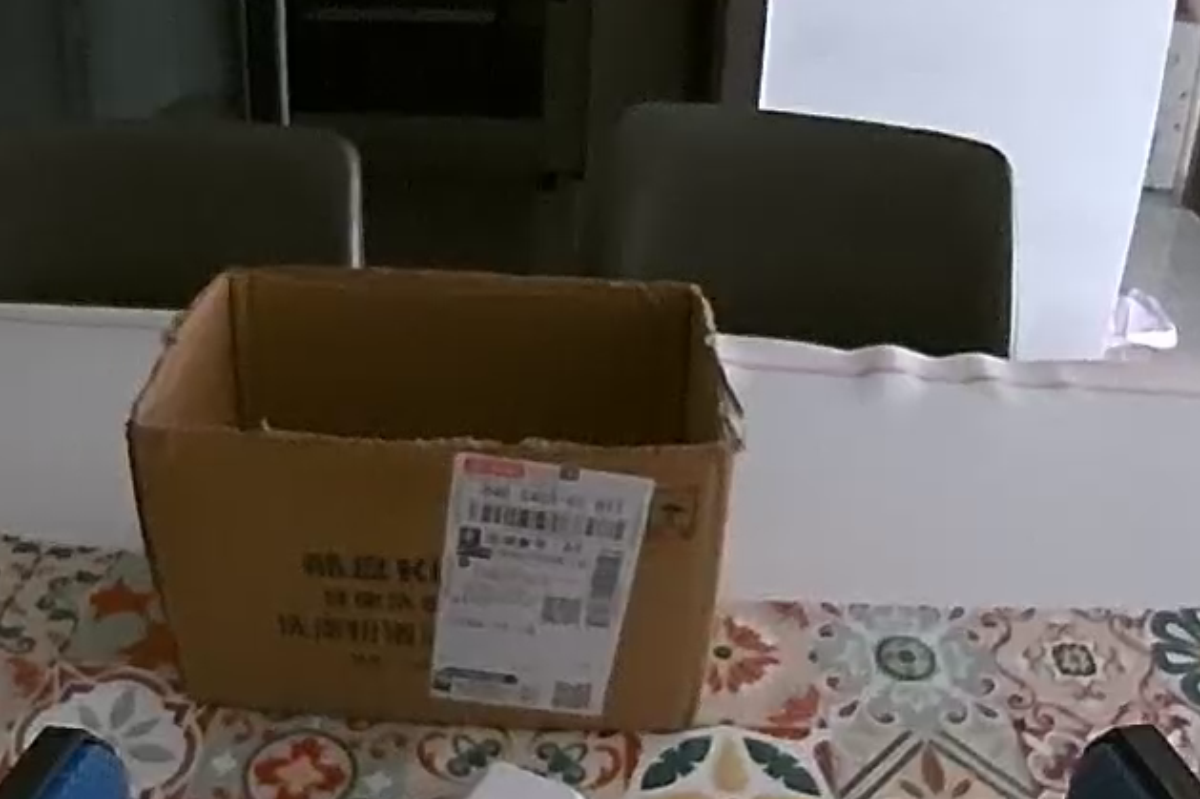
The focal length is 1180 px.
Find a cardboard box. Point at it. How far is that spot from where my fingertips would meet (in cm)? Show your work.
Where the fingertips would meet: pixel (607, 730), depth ≈ 12.9 cm
Cardboard box: pixel (405, 491), depth ≈ 44.6 cm
Forward = object depth - fingertip depth = 44.6 - 12.9 = 31.7 cm
Right of the fingertips ≈ -7.4 cm
Down from the fingertips ≈ -0.4 cm
Total distance = √(forward² + right² + down²) = √(31.7² + (-7.4)² + (-0.4)²) = 32.6 cm
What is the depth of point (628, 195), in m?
1.029
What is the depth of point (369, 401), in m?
0.597
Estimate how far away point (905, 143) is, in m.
1.003
